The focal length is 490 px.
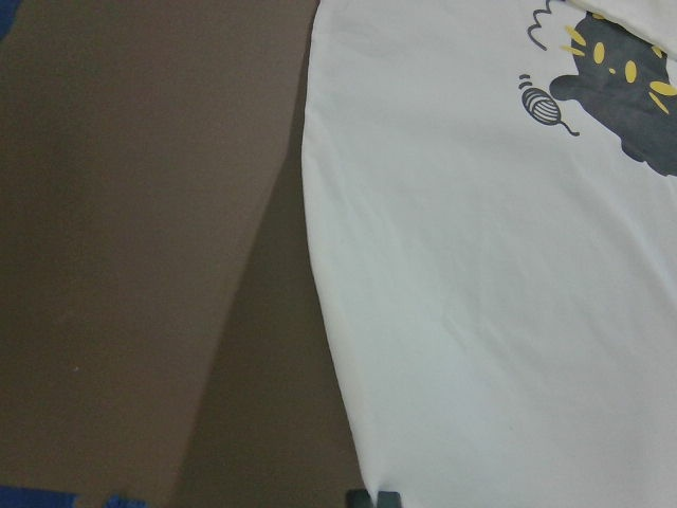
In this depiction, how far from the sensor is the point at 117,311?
22.3 centimetres

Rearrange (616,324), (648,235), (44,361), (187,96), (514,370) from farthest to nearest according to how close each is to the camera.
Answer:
(648,235)
(616,324)
(514,370)
(187,96)
(44,361)

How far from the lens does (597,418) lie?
29.2 centimetres

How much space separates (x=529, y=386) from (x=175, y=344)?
0.20 metres

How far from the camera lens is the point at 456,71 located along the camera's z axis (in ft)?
1.02

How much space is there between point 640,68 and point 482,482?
0.32 m

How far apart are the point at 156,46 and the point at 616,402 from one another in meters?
0.33

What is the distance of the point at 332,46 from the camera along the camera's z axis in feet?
0.94

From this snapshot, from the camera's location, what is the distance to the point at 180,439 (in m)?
0.22

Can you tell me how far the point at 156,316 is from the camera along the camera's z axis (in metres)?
0.23

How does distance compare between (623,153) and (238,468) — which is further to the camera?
(623,153)

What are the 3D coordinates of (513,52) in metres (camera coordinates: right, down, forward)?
(0.117, -0.138, 0.331)

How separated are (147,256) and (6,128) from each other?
85 millimetres

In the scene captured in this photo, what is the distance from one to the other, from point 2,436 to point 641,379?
0.35 metres

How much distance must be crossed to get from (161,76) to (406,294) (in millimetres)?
172

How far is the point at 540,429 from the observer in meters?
0.28

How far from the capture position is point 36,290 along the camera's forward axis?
0.705 feet

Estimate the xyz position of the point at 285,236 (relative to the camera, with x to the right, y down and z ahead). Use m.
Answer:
(-0.028, -0.011, 0.256)

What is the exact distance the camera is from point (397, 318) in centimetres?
26.5

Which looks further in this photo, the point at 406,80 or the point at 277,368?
the point at 406,80

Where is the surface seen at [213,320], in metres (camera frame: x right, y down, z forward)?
(-0.060, 0.030, 0.236)

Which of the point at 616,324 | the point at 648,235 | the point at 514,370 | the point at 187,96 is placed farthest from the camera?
the point at 648,235
